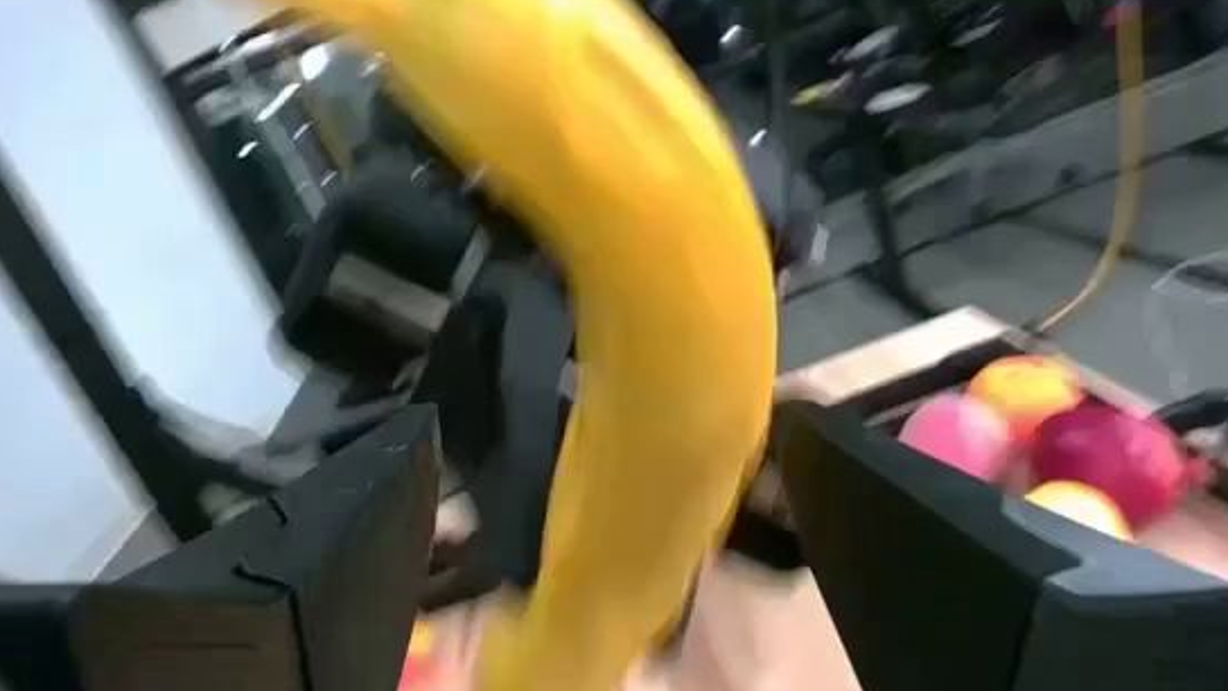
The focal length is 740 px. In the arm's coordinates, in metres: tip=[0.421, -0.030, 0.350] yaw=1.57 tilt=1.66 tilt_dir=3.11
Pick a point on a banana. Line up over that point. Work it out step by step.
Banana: at (606, 283)
Spot straight below the gripper: (623, 428)
Offset right in the picture: about 0.005 m, ignoring height (the point only appears left of the landing spot because of the viewpoint)
Offset up in the picture: about -0.001 m
Picture right, in the arm's axes = (cos(yaw), sin(yaw)) = (cos(1.57), sin(1.57)) = (0.001, 1.000)
Picture up, in the arm's axes = (-sin(yaw), cos(yaw)) = (-1.000, 0.001)
Move = offset right * picture right + offset up * picture up = 0.005 * (0.001, 1.000) + (-0.001) * (-1.000, 0.001) = (0.001, 0.005) m
New position = tip + move = (0.421, -0.030) + (0.001, 0.005) = (0.422, -0.025) m
Length of the move = sqrt(0.001^2 + 0.005^2) = 0.005 m
Lined up before moving (within 0.02 m)? 0.005 < 0.02, so yes
